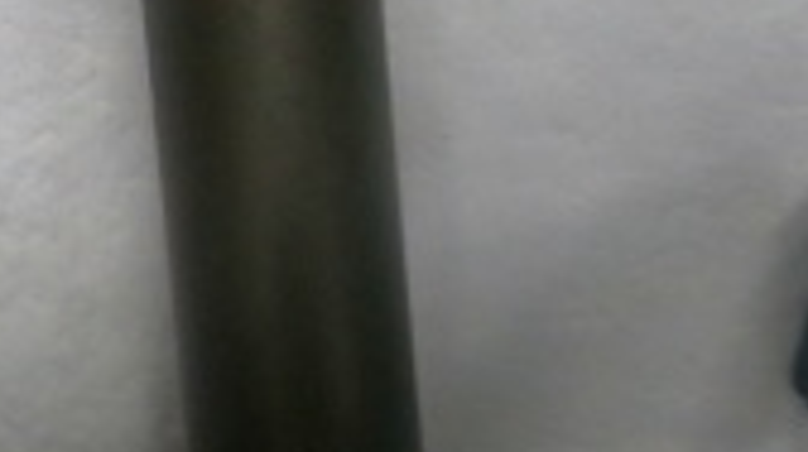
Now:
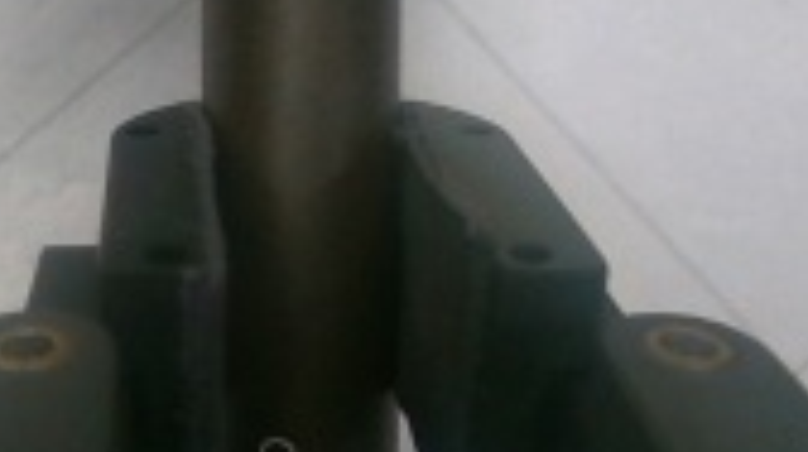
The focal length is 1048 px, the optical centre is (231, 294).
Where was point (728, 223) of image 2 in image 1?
out of view
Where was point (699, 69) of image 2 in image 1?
out of view
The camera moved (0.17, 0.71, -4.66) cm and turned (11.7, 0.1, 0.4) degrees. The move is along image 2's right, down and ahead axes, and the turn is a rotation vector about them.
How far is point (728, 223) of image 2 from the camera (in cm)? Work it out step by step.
Same point in image 1: out of view, so can't triangulate
Depth by eye ≈ 14.2 cm
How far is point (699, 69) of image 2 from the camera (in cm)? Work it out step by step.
Same point in image 1: out of view, so can't triangulate
Depth by eye ≈ 14.3 cm
